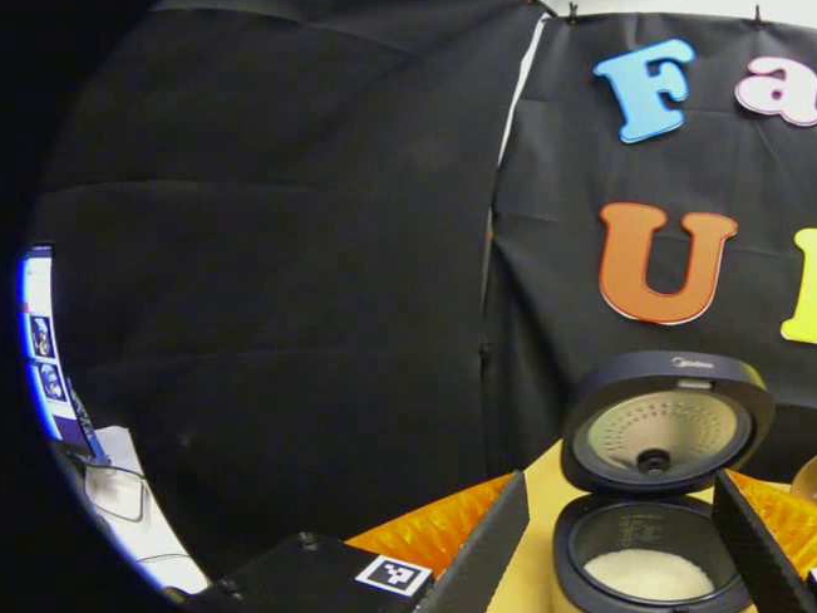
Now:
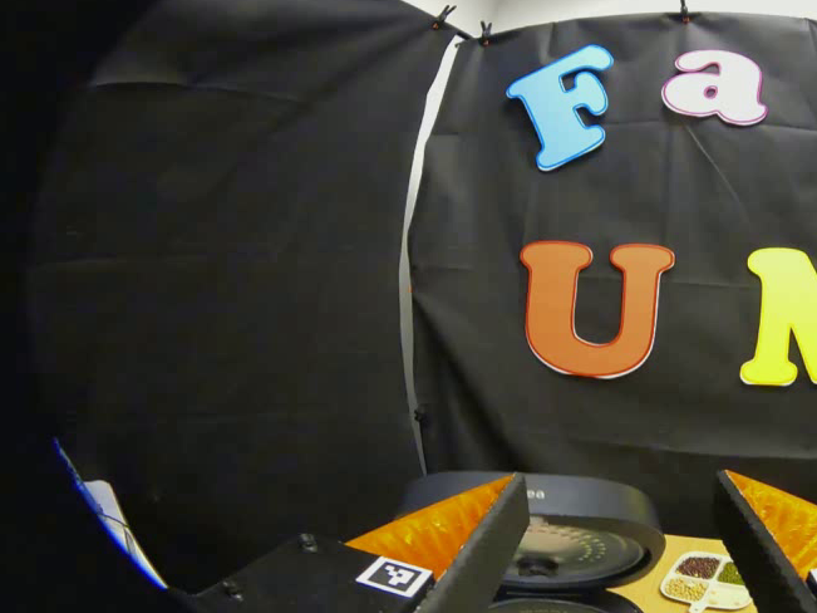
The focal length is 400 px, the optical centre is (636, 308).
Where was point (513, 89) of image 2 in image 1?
[601, 68]
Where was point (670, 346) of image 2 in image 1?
[726, 301]
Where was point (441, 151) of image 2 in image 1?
[529, 114]
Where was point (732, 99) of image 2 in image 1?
[794, 103]
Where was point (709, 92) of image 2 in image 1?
[775, 94]
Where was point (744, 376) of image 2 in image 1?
[784, 332]
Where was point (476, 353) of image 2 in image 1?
[550, 296]
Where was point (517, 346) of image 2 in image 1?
[590, 290]
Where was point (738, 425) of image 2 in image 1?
[776, 374]
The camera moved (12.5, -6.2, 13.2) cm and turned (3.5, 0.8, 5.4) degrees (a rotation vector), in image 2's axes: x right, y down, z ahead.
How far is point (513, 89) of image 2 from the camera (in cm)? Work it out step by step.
In image 1: (601, 68)
Lens distortion: too large to triangulate
Depth by eye ≈ 80.6 cm
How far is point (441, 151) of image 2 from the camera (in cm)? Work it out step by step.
In image 1: (529, 114)
Lens distortion: too large to triangulate
Depth by eye ≈ 81.1 cm
